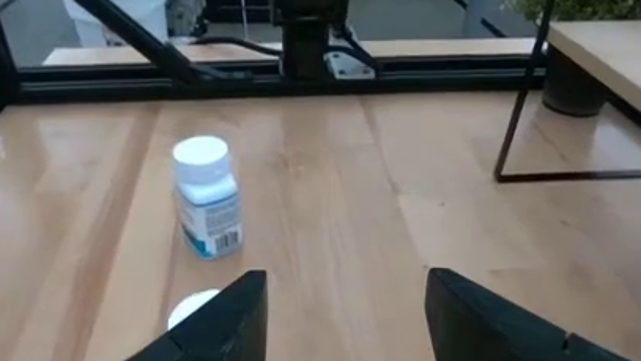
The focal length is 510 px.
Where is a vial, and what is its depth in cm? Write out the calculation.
Position in the image: (205, 180)
Endpoints: (199, 136), (216, 257)
Size in the image = √((216 − 199)² + (257 − 136)²) = 122 px
True size ≈ 9.3 cm
Distance = focal length × true size / size in the image = 510 × 9.3 / 122 = 38.9 cm
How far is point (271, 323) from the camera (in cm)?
34.2
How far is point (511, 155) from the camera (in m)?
0.512
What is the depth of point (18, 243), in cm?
40.5
